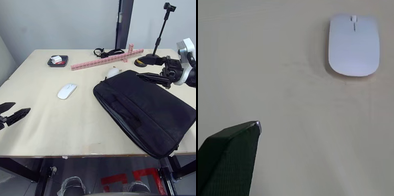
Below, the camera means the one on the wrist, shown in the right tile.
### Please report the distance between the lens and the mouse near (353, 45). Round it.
11 inches

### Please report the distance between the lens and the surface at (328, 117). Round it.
9 inches

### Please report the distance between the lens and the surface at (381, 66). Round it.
11 inches

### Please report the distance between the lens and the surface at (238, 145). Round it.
3 inches

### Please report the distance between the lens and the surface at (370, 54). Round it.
11 inches

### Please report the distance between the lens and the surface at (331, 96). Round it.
10 inches

